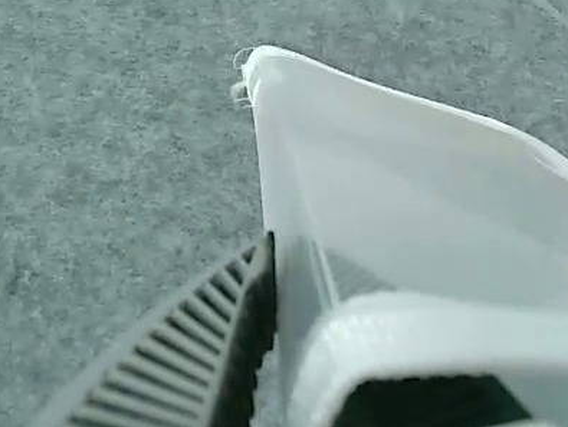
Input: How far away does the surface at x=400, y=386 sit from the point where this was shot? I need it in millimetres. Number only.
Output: 94
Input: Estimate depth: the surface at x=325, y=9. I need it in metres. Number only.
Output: 0.314
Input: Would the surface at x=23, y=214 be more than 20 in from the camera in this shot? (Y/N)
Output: N
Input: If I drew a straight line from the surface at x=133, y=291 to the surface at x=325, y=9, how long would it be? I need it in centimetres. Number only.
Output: 16.3
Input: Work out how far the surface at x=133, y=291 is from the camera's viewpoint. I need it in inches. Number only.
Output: 9.8
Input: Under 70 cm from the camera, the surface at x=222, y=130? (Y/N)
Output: Y
